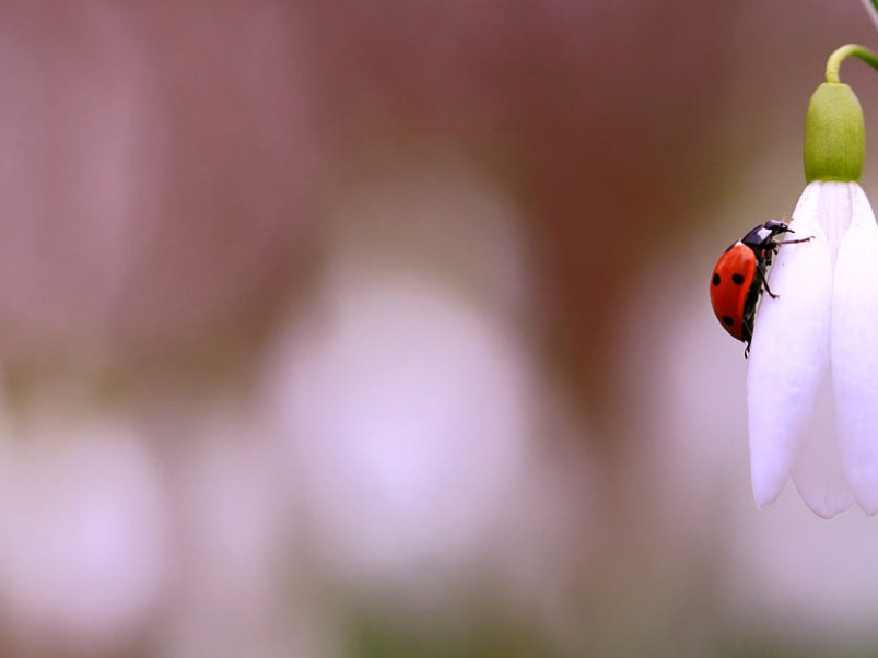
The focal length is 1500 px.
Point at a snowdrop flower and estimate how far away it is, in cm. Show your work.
Pixel: (829, 336)
Endpoints: (826, 516), (838, 83)
Size in the image = √((838 − 826)² + (516 − 83)²) = 433 px
True size ≈ 2.4 cm
Depth = focal length × true size / size in the image = 1500 × 2.4 / 433 = 8.3 cm
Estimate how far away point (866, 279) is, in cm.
8.3
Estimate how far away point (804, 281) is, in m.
0.085
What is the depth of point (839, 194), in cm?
8.4
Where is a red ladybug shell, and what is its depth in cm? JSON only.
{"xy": [746, 279], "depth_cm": 9.6}
